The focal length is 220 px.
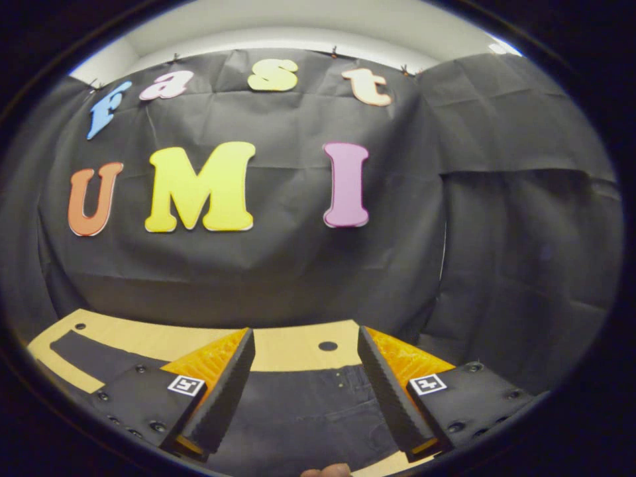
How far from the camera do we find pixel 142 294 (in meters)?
0.481

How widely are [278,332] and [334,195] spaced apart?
0.526m

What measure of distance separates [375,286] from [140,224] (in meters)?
0.846

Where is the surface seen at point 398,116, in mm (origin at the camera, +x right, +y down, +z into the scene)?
(323, -542, 666)

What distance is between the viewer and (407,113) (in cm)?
68.2

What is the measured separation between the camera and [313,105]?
0.588m

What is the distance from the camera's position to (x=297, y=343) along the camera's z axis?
0.557 meters

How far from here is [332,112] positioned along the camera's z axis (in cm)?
60.8

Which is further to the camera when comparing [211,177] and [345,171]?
[345,171]

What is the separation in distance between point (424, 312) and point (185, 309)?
95.7 cm

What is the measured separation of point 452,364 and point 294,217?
1.061 metres

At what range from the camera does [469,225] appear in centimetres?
72.2

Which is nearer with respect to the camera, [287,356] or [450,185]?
[287,356]

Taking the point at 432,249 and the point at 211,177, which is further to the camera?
the point at 432,249

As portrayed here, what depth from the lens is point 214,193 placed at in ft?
1.740

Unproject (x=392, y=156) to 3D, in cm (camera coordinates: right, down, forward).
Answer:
(27.7, -34.1, 69.7)

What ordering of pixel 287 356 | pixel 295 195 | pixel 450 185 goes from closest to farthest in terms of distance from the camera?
pixel 287 356
pixel 295 195
pixel 450 185

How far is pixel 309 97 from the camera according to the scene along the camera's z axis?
22.92 inches

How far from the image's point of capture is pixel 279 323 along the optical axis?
66.2 cm

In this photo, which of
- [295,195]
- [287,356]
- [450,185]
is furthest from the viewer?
[450,185]

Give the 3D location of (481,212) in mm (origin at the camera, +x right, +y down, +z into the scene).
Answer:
(675, -126, 677)

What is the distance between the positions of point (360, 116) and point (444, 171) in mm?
414

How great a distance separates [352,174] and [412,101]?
55.3 centimetres
